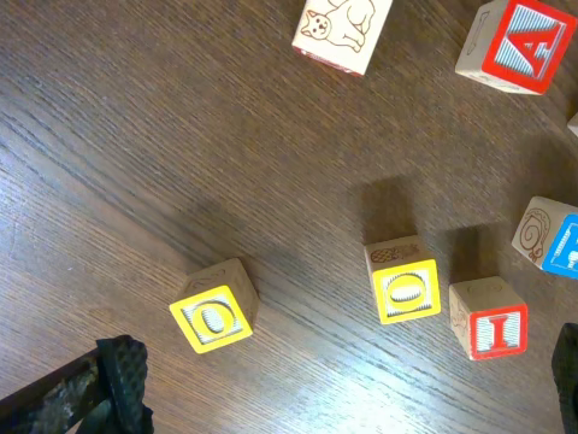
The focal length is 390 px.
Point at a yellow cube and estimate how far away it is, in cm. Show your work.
Location: (400, 259)
Endpoints: (396, 240), (413, 318)
Span in the image = √((413 - 396)² + (318 - 240)²) = 80 px
Actual span ≈ 4.0 cm
Distance from the camera = focal length × actual span / span in the image = 390 × 4.0 / 80 = 19.5 cm
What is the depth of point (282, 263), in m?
0.214
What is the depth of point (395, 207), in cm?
20.6
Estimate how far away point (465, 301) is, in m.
0.202
